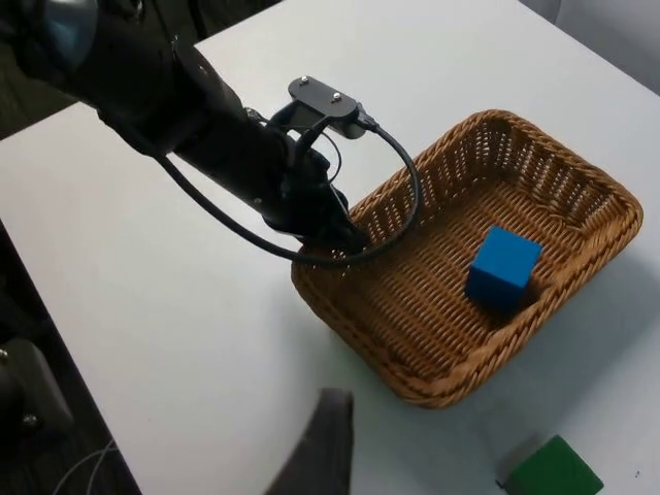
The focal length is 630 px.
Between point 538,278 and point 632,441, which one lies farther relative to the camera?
point 538,278

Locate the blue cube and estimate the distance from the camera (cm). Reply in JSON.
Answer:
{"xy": [504, 267], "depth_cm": 55.9}

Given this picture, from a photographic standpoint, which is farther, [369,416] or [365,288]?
[365,288]

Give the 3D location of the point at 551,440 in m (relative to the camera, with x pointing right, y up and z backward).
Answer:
(0.173, -0.136, -0.493)

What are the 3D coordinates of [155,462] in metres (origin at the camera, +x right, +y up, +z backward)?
(-0.151, -0.172, -0.552)

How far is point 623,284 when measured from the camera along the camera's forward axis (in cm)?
61.7

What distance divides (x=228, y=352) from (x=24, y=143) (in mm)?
392

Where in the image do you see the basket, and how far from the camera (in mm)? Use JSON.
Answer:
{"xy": [414, 309], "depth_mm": 605}

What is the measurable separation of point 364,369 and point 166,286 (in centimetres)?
22.3

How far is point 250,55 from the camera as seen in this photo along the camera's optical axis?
828 millimetres

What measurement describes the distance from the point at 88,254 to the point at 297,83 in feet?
1.037

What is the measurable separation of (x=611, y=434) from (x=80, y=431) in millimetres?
1214

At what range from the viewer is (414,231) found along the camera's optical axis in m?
0.654

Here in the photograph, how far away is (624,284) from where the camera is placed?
617mm

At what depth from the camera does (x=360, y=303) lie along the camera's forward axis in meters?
0.612

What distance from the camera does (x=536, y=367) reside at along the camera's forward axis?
1.892 feet

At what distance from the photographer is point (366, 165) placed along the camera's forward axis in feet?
2.350

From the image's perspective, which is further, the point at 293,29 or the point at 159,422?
the point at 293,29

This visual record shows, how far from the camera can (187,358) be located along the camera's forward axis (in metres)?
0.603
